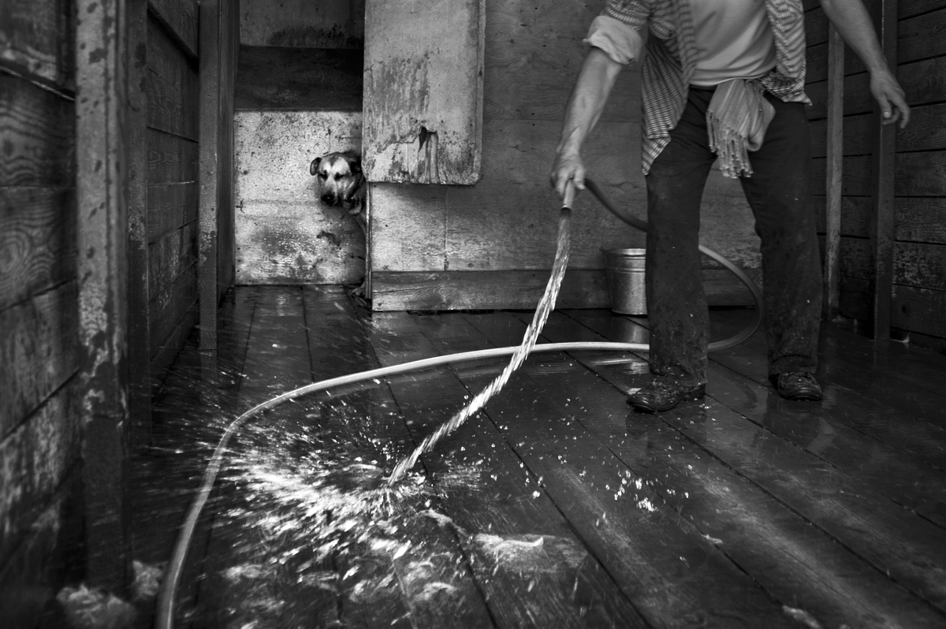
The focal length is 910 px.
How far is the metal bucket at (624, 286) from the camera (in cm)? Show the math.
Opposite edges: (623, 248), (625, 315)
Actual span ≈ 31.3 cm
Span in pixels = √((625 - 623)² + (315 - 248)²) = 67 px
Depth = focal length × actual span / span in pixels = 910 × 31.3 / 67 = 425.1 cm
